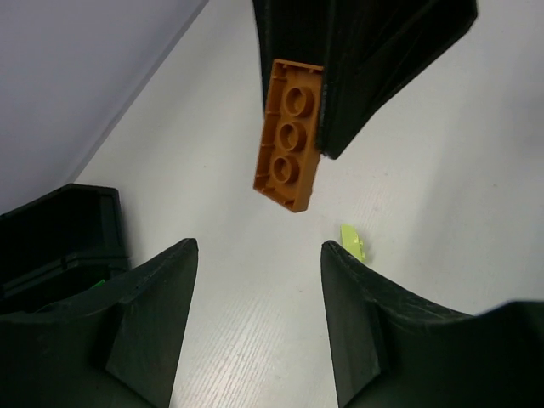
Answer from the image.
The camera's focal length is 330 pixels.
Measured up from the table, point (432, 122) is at 0 mm.
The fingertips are 276 mm off the table.
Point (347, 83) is 318 mm above the table.
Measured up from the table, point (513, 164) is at 0 mm.
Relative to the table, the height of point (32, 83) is 133 mm.
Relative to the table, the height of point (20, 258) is 35 mm.
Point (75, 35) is 133 mm above the table.
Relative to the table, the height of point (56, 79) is 112 mm.
